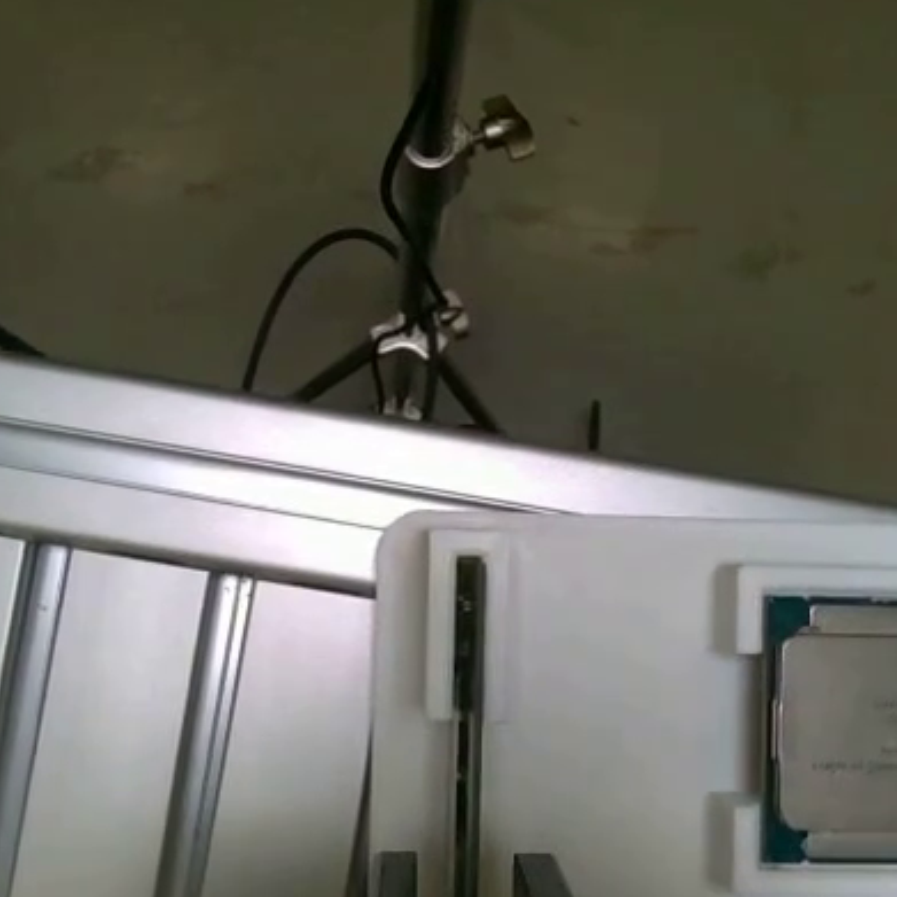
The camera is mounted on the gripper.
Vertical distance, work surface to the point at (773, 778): 1.9cm.
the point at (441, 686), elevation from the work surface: 2.5cm.
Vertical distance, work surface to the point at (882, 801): 2.2cm.
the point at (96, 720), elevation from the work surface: 0.0cm.
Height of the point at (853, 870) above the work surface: 1.8cm.
